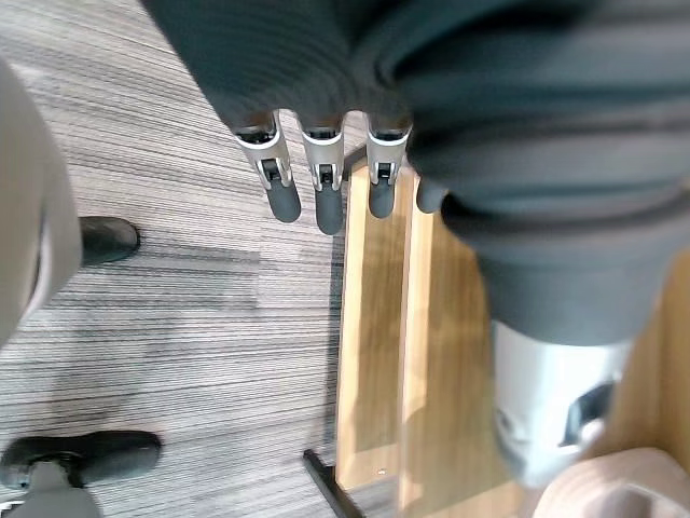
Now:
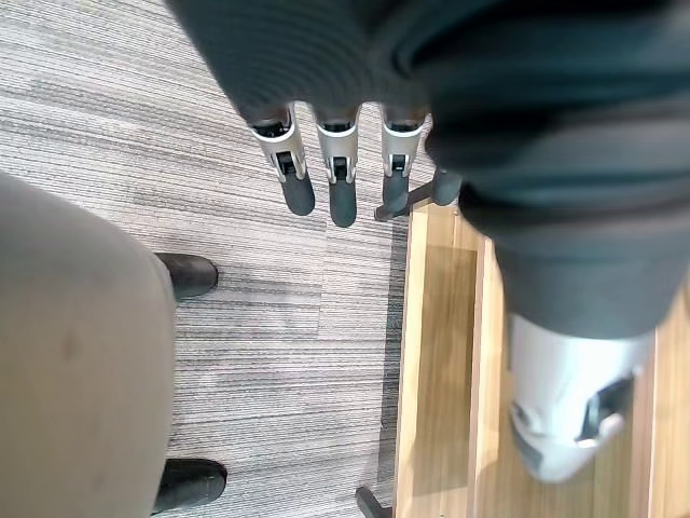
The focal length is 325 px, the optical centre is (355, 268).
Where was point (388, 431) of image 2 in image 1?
[333, 394]
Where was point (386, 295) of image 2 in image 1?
[329, 262]
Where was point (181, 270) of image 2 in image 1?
[95, 233]
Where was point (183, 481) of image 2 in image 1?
[112, 453]
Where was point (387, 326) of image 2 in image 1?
[330, 293]
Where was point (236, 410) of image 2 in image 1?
[169, 380]
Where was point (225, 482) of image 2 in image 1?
[160, 453]
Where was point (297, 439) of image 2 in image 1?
[238, 407]
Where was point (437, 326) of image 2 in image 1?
[376, 290]
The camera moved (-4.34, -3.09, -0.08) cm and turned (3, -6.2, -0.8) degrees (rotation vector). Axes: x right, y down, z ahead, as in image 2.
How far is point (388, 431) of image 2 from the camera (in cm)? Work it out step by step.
Same point in image 1: (333, 394)
Lens distortion: small
With the camera's turn undone = (333, 394) rotated by (-3, 6.2, 0.8) degrees = (366, 414)
Parallax in x = 366 - 388 = -22 px
Pixels from centre = 366 - 355 = 11 px
Depth = (focal length * move right - pixels from centre * move ahead) / parallax = (325 * (-4.34) - 11 * (-0.08)) / (-22) = (-1410.5 - (-0.88)) / (-22) = -1409.62 / (-22) = 64.1 cm
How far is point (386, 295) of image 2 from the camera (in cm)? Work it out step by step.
Same point in image 1: (329, 262)
Lens distortion: small
With the camera's turn undone = (329, 262) rotated by (-3, 6.2, 0.8) degrees = (364, 279)
Parallax in x = 364 - 386 = -22 px
Pixels from centre = 364 - 355 = 9 px
Depth = (focal length * move right - pixels from centre * move ahead) / parallax = (325 * (-4.34) - 9 * (-0.08)) / (-22) = (-1410.5 - (-0.72)) / (-22) = -1409.78 / (-22) = 64.1 cm
